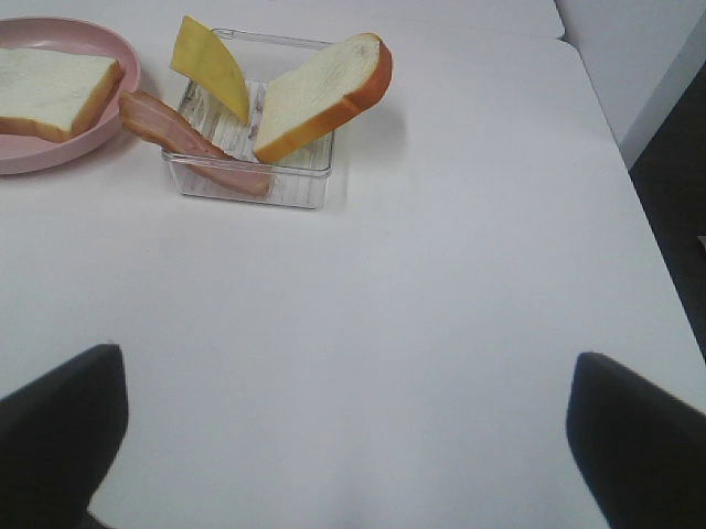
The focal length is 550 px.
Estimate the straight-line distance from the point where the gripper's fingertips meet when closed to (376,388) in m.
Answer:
0.252

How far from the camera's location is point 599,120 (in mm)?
566

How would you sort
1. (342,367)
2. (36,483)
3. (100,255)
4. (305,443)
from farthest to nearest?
(100,255), (342,367), (305,443), (36,483)

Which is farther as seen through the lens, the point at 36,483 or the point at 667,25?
the point at 667,25

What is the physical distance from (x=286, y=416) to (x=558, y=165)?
343 millimetres

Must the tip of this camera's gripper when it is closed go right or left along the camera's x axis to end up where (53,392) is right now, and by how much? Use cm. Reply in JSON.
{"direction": "left", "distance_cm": 5.0}

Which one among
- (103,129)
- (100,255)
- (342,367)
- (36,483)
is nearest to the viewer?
(36,483)

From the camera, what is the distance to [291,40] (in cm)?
53.7

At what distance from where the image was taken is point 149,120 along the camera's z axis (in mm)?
413

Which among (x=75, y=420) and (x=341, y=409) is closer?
(x=75, y=420)

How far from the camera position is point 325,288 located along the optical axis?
1.350ft

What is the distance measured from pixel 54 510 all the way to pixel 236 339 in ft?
0.945

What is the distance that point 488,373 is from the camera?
1.238 feet

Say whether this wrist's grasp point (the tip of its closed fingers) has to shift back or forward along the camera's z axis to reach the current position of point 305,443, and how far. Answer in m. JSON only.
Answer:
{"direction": "forward", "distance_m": 0.217}

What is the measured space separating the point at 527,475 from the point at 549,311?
0.125 metres

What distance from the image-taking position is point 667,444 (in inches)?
3.54

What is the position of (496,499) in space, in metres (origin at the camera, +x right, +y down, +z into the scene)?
(0.084, 0.149, 0.326)

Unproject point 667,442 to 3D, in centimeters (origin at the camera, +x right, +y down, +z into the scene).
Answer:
(5.1, 3.2, 9.0)

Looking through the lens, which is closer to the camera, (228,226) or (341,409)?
(341,409)

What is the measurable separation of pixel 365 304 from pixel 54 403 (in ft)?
1.047

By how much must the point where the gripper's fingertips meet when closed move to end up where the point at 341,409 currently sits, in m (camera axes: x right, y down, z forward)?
(-0.007, 0.074, 0.232)

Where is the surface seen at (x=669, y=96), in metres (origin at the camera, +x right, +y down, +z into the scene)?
(0.282, -0.133, 0.497)

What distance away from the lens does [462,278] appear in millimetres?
427

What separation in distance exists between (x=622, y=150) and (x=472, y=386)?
32.1 centimetres

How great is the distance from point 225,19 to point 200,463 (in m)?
0.494

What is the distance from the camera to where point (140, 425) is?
337 mm

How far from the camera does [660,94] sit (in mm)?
499
